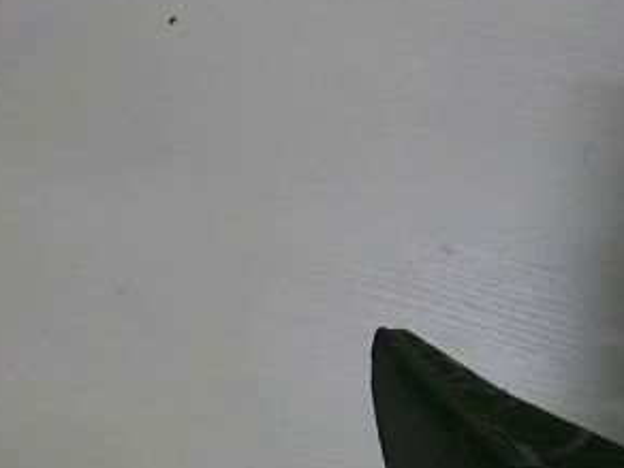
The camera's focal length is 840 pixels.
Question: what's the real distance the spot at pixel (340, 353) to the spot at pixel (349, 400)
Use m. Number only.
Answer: 0.022

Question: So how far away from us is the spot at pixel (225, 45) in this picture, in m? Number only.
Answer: 0.411

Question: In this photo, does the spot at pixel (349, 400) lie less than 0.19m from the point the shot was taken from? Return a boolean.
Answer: false

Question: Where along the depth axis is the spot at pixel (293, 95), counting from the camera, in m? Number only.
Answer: 0.411

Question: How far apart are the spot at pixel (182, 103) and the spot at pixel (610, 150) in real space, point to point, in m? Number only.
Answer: 0.208

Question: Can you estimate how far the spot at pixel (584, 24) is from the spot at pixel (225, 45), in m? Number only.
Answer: 0.179

